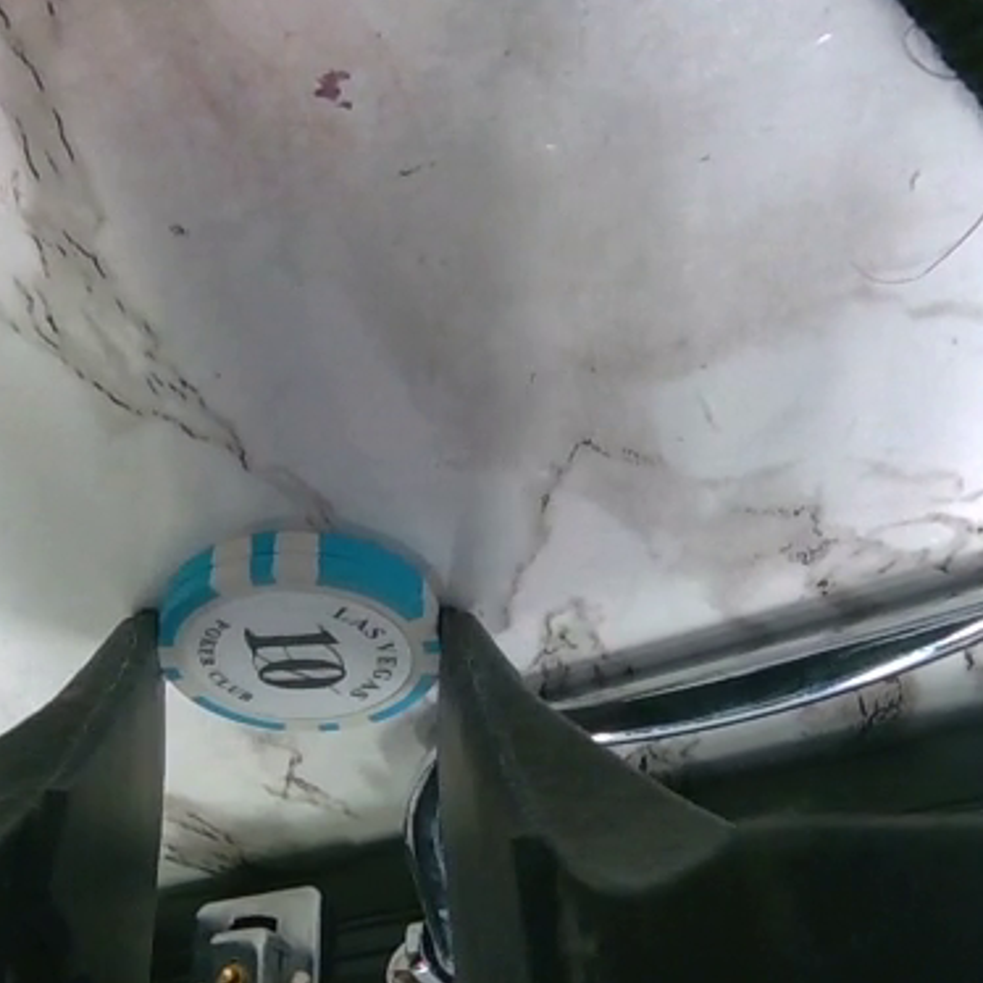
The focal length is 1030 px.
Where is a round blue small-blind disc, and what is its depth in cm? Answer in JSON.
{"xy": [290, 629], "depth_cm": 13.8}
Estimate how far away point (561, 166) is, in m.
0.095
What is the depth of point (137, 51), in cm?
8.7
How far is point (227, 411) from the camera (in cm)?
11.8
